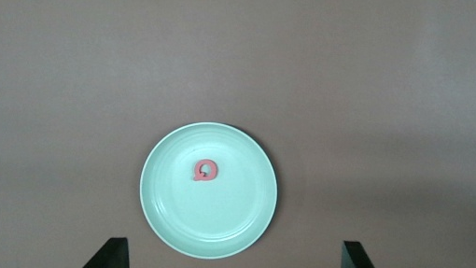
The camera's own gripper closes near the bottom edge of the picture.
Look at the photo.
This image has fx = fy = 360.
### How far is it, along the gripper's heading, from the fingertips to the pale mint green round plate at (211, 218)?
369 mm in the pointing direction.

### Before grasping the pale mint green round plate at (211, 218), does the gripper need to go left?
yes

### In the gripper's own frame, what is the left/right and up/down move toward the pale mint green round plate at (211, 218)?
It's 61 mm to the left and 115 mm down in the gripper's frame.

